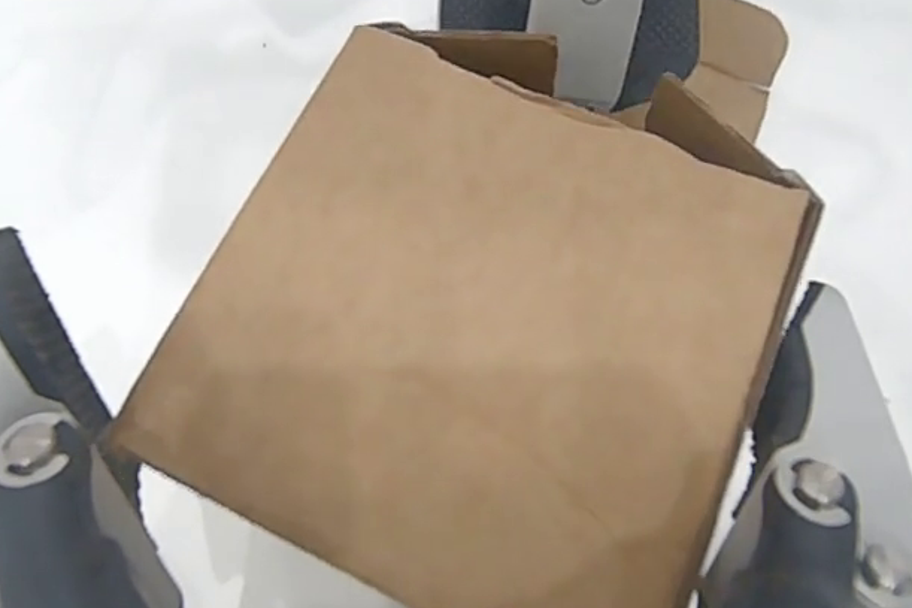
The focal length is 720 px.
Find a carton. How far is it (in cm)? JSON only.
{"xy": [481, 348], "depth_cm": 10.1}
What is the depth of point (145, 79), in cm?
22.2
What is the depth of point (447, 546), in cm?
9.0
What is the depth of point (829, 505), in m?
0.081
